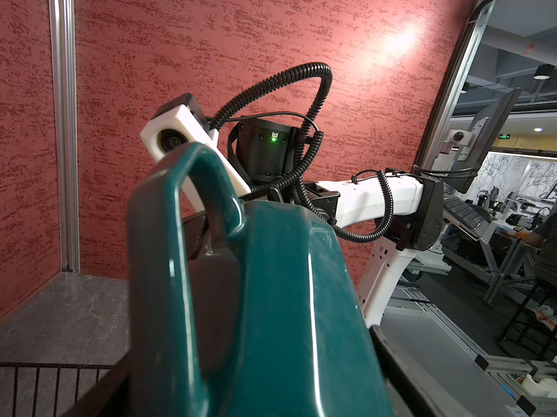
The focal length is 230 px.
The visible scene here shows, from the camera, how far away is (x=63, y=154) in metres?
0.584

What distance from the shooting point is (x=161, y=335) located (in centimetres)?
4.7

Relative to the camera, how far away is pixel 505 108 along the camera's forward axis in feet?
1.852

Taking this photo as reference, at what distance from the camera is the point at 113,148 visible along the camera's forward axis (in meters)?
0.624

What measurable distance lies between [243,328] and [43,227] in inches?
31.10

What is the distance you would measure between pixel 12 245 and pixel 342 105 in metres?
0.884

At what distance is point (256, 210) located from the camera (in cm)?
10.4

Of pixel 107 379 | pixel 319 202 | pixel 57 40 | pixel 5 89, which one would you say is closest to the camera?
pixel 107 379

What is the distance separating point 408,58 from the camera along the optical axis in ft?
2.230

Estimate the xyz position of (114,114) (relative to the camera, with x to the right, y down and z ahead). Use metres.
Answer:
(-0.446, -0.239, 0.599)

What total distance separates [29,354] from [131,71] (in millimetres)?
631

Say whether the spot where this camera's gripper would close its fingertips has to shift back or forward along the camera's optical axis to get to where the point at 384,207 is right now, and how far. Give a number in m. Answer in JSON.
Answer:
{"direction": "forward", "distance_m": 0.275}

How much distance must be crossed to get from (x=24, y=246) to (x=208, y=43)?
651 mm

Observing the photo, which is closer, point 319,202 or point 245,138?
point 245,138

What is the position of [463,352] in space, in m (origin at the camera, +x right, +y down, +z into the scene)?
(0.557, 0.411, 0.758)

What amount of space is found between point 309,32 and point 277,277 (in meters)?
0.711

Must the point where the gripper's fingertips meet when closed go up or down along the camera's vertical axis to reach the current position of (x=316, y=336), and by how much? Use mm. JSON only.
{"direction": "up", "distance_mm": 16}

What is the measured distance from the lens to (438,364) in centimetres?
68.4

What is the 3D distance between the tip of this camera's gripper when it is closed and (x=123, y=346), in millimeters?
565

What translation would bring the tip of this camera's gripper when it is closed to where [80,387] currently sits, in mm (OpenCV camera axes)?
(-353, 256, 306)

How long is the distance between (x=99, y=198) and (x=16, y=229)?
0.636 feet

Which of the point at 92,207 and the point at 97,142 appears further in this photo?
the point at 92,207

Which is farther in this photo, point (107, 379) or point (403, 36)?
point (403, 36)

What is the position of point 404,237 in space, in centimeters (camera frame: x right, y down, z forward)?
(21.2, 4.6, 41.6)

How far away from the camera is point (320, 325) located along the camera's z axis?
0.227ft

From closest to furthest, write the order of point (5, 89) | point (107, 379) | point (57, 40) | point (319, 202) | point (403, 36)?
point (107, 379) < point (319, 202) < point (5, 89) < point (57, 40) < point (403, 36)

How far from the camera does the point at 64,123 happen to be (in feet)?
1.858
